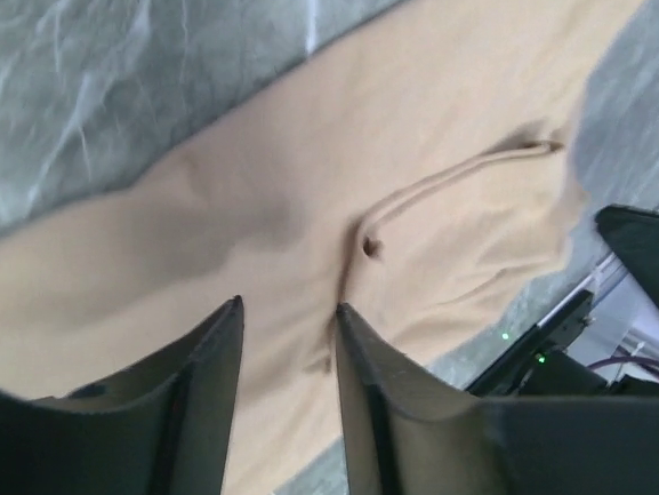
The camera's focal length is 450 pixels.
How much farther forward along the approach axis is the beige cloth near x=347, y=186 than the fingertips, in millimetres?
About 71 mm
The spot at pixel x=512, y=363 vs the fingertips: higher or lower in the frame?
Lower
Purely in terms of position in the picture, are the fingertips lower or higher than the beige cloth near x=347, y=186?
Lower
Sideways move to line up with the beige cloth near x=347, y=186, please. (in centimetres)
Right: 2.3 cm
